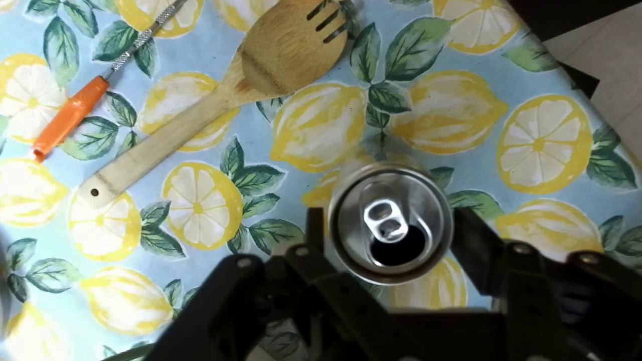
How far does the wooden fork-spoon lie from the point of view of this shot, in centimetres?
28.9 cm
Hey, how wide's the lid, in centimetres?
5.4 cm
How far is the lid from where the picture was taken, in centimetres?
15.6 cm
need distance the wooden fork-spoon at (291,48) to the lid at (391,213)
Report lengths in centimetres.
18.7 cm
